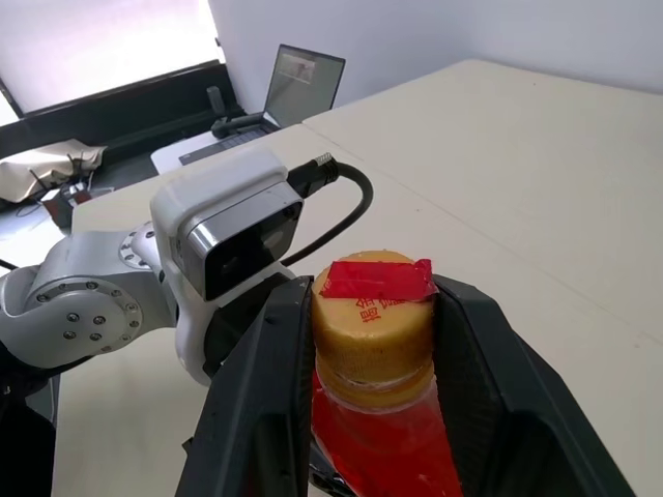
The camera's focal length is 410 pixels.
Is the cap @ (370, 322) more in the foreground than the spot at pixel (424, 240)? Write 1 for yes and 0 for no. 1
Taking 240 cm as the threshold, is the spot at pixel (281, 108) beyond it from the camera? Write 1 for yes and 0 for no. 0
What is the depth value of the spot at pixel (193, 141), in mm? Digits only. 1051
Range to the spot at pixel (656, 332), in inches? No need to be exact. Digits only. 11
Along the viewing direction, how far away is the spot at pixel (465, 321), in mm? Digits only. 71
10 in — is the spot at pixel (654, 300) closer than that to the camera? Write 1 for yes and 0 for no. 0
